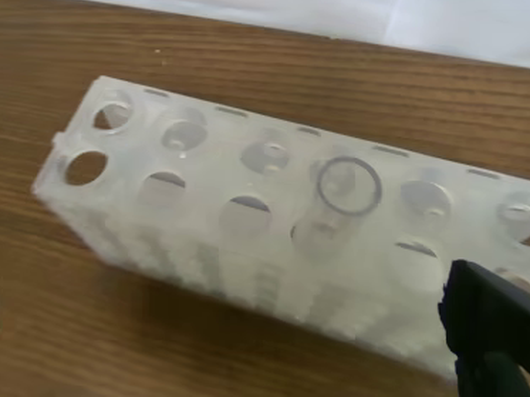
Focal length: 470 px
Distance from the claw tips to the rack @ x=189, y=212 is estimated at 66 mm.
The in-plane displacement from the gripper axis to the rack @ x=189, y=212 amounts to 11 mm left and 25 mm down.
